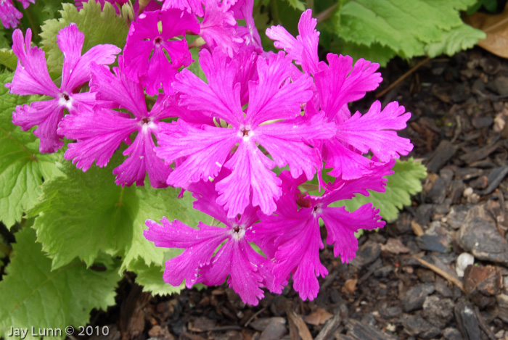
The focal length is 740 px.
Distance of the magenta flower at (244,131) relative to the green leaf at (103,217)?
About 2.6 inches.
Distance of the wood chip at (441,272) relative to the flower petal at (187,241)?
About 3.9 inches.
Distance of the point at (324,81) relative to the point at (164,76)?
About 1.4 inches.
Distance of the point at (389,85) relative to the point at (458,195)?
About 2.1 inches.
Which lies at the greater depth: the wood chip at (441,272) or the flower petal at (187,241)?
The wood chip.
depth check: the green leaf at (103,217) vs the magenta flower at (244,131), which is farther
The green leaf.
